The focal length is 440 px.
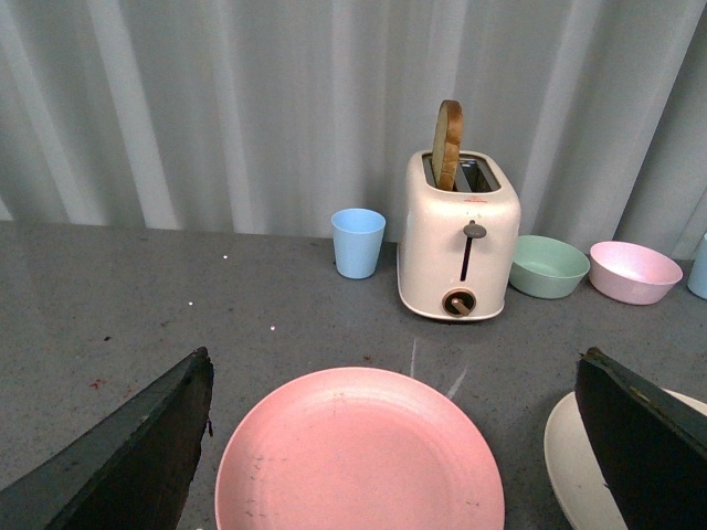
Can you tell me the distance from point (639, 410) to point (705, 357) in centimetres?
58.2

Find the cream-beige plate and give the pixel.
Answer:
[574, 469]

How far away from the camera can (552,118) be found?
2.080ft

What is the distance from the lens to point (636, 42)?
0.572 m

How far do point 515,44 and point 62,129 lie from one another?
68.2cm

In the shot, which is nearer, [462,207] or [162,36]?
[462,207]

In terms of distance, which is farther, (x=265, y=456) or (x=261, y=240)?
(x=261, y=240)

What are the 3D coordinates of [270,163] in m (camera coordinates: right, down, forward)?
(-0.134, -0.173, 0.710)

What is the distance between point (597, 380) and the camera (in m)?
0.092

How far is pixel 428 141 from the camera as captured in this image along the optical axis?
66.5 centimetres

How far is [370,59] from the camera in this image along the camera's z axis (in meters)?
0.614

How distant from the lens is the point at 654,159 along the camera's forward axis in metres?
0.663

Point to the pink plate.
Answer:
(359, 458)

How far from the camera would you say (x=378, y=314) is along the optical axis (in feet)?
1.887

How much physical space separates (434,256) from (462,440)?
8.09 inches

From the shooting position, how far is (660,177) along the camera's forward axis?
664 mm

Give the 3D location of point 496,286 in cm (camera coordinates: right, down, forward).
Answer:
(17.3, 1.8, 53.2)

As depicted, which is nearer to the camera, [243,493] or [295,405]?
[243,493]

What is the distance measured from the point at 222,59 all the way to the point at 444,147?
12.91 inches
